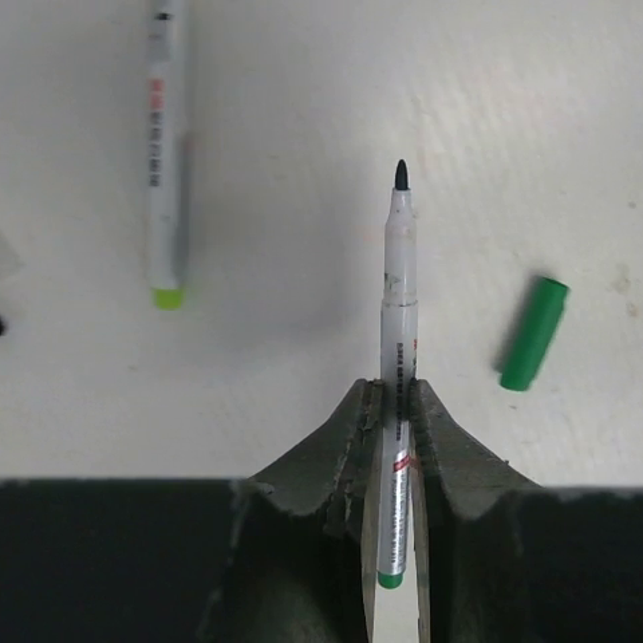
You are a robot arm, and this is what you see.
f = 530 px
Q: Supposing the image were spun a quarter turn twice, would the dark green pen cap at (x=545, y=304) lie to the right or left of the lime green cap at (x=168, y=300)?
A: left
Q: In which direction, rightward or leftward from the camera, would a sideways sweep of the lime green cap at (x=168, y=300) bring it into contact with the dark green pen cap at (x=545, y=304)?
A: rightward
